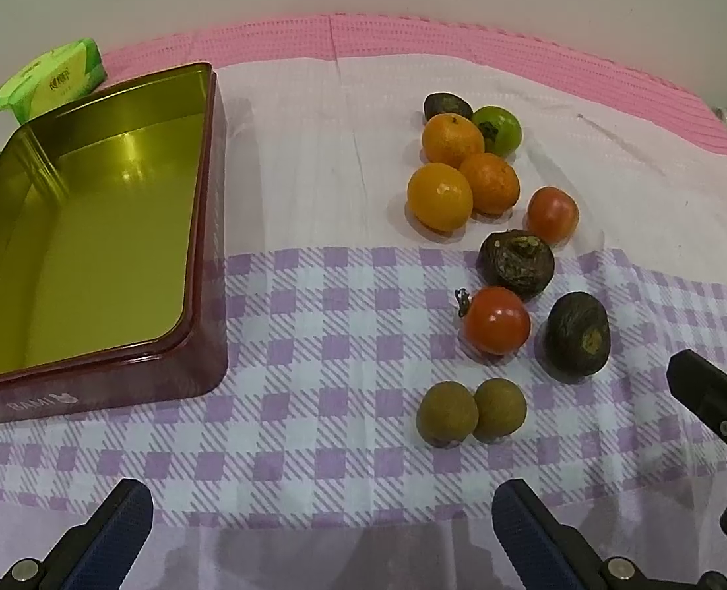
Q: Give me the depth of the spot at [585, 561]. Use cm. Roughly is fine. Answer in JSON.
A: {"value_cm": 6}
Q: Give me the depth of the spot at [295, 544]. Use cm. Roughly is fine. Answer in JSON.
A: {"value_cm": 14}
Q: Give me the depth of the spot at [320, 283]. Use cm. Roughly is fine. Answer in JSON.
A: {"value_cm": 20}
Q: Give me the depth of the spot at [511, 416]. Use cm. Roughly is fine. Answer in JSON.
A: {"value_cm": 15}
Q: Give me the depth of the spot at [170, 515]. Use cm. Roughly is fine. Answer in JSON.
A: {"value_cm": 14}
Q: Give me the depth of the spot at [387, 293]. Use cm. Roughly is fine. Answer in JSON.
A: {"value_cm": 20}
